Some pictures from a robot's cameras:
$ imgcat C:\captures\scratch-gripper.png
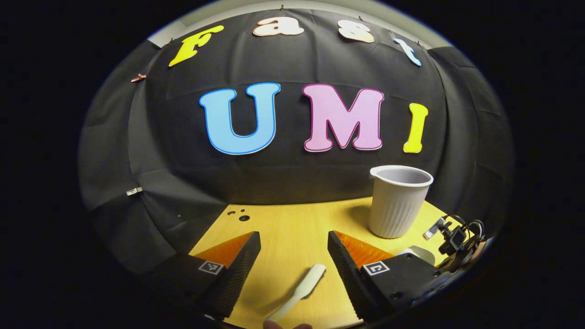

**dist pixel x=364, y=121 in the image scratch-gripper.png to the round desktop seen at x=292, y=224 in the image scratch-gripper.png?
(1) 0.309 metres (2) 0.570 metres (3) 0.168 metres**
2

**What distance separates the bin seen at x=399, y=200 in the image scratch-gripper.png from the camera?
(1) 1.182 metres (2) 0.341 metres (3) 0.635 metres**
2

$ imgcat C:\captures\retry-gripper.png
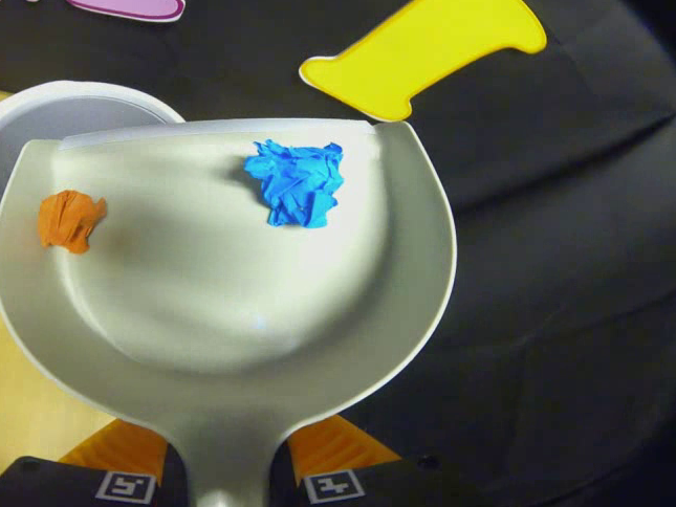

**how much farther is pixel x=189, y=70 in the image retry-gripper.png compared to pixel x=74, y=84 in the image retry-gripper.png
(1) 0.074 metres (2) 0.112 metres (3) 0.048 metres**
2

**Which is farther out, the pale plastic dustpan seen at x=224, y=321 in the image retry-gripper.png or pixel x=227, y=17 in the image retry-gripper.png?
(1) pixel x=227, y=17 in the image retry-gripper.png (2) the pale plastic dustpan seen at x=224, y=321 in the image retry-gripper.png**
1

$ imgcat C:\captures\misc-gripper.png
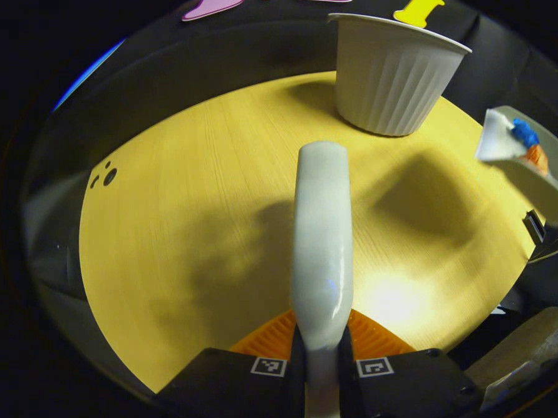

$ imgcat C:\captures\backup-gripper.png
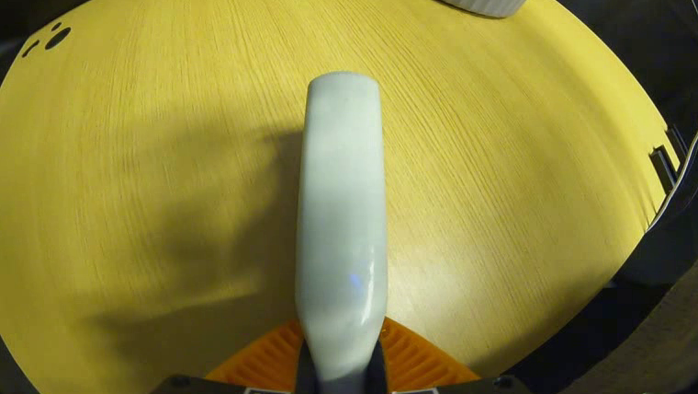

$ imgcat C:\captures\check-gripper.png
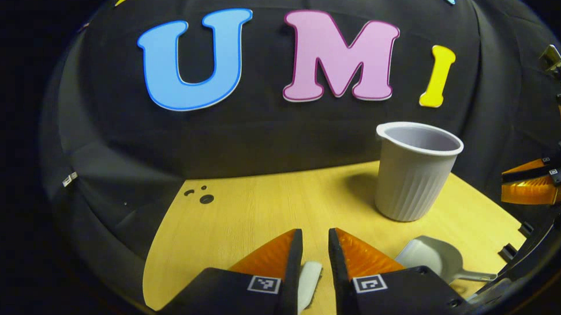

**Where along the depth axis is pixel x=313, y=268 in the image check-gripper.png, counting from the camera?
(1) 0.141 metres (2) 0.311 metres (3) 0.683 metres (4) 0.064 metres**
2

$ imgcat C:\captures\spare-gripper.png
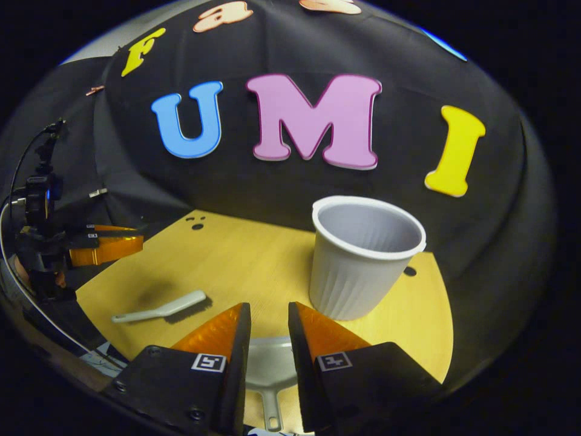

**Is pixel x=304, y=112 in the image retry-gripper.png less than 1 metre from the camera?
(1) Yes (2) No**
1

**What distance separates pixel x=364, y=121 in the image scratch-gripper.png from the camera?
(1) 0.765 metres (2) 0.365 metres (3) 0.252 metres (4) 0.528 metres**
4

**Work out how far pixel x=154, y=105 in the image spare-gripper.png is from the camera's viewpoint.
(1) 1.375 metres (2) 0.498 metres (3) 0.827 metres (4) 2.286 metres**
2

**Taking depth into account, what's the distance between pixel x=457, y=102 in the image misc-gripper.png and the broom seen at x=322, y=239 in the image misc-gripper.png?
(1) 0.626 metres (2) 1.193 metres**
1

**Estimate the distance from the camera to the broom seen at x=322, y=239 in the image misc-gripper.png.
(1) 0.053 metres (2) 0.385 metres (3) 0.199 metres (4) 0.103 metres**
4

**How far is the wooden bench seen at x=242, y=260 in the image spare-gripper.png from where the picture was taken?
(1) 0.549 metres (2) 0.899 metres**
1

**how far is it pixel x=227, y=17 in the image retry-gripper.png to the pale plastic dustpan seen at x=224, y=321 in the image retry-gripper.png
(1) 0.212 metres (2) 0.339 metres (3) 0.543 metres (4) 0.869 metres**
2

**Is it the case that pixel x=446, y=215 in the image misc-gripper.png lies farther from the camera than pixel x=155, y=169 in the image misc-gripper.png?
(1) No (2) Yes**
1

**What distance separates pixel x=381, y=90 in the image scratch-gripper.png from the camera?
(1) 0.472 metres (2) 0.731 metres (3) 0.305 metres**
1

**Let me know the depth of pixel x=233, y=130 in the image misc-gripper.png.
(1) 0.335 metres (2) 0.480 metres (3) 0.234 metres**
1

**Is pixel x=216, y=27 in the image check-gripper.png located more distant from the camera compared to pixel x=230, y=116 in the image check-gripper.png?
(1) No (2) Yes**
1

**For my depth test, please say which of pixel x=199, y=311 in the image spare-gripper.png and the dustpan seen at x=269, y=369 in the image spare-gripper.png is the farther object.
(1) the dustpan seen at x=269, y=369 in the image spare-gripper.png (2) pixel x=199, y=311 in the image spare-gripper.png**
2

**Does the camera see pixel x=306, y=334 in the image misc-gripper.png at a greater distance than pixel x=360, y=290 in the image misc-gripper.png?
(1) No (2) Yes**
1

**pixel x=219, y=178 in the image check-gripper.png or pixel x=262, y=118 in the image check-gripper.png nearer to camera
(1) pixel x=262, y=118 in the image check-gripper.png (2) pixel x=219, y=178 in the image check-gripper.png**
1

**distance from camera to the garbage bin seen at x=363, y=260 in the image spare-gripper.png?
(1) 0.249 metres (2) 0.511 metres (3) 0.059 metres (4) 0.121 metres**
1

